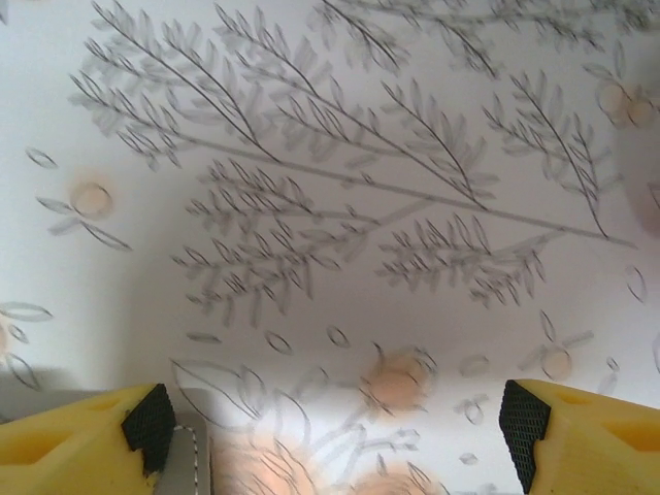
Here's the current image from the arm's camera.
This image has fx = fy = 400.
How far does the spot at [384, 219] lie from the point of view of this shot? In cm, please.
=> 10.6 centimeters
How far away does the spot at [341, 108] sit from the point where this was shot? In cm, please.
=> 10.2 centimeters
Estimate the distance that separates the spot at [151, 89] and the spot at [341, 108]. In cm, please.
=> 4.6 centimeters
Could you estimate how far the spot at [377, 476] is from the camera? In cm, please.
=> 11.1 centimeters
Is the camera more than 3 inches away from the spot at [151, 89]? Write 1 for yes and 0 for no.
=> 1
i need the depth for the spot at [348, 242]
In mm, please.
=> 105 millimeters
